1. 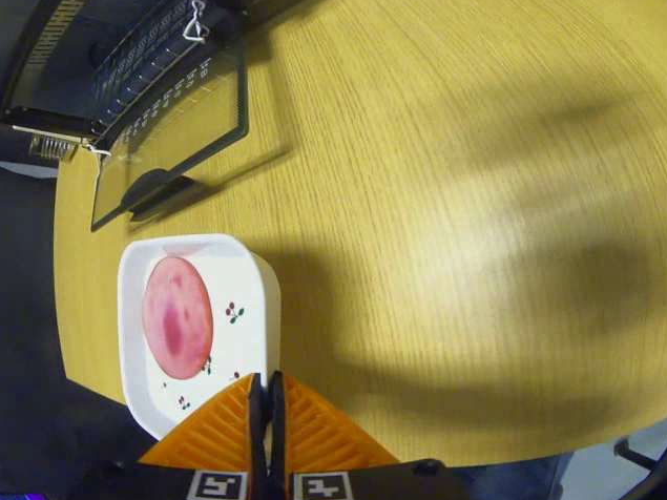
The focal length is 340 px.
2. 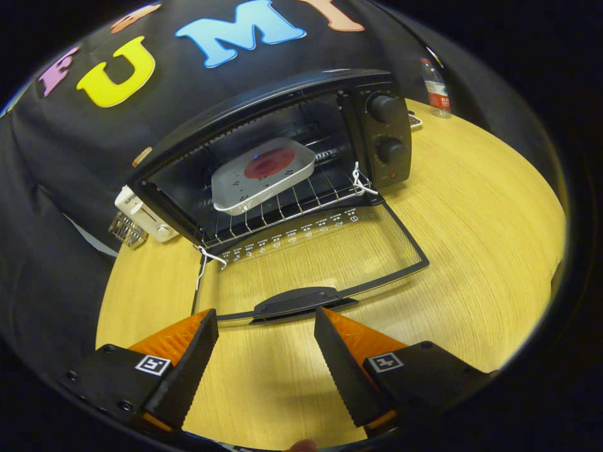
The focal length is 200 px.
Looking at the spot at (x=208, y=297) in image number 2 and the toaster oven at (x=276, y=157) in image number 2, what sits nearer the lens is the spot at (x=208, y=297) in image number 2.
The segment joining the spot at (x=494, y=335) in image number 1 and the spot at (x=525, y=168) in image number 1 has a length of 4.2 inches.
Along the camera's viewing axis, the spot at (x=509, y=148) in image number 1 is 6.5 inches out.
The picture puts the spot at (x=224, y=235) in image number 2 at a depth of 10.4 inches.
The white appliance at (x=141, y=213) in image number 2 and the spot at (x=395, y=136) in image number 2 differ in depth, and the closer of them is the spot at (x=395, y=136) in image number 2.
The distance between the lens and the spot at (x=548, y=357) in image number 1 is 5.9 inches.
